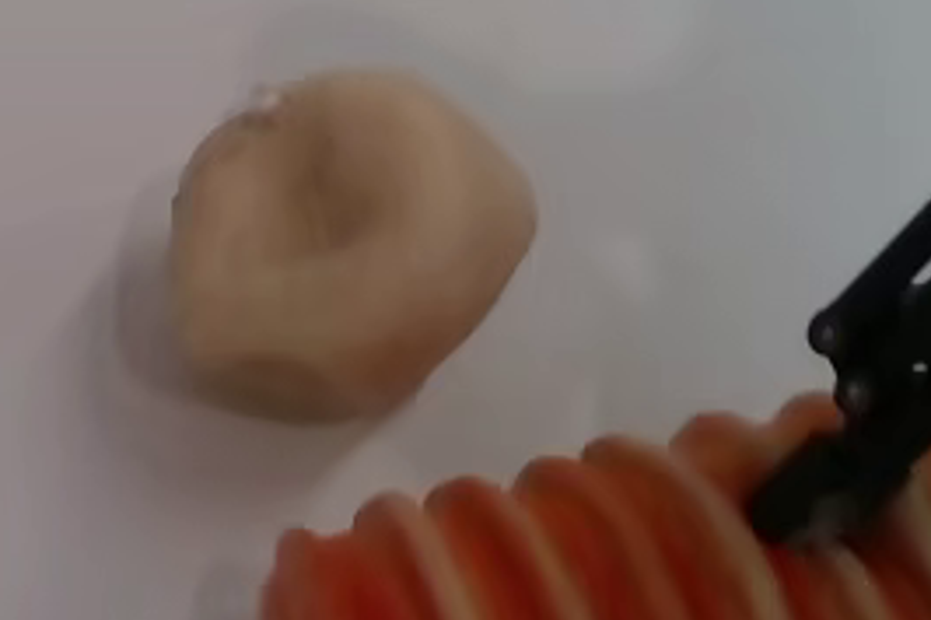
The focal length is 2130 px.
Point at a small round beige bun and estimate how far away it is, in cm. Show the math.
Pixel: (351, 218)
Endpoints: (199, 382), (456, 110)
Size in the image = sqrt((456 - 199)^2 + (382 - 110)^2) = 374 px
Actual size: about 6.1 cm
Distance = focal length * actual size / size in the image = 2130 * 6.1 / 374 = 34.7 cm
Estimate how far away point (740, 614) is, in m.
0.284
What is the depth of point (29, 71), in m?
0.403
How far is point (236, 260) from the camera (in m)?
0.342
